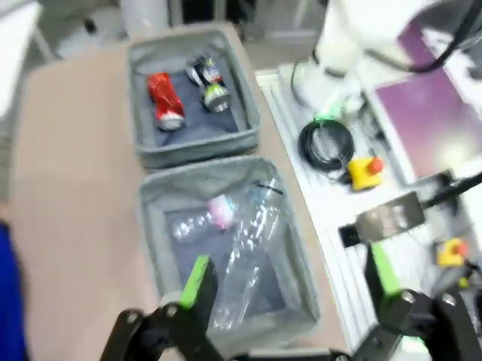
- how wide the red can is? Tell me briefly.
- Around 4.8 cm across.
